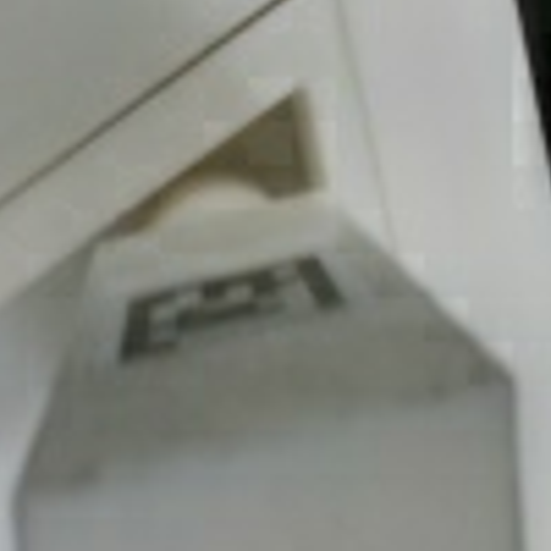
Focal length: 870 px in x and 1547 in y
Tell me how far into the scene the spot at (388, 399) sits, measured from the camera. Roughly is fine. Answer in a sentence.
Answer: I'd say 0.06m.
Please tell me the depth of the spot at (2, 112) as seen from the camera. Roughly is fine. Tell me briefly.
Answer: Maybe 0.11m.
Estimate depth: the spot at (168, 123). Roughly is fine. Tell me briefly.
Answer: About 0.11m.
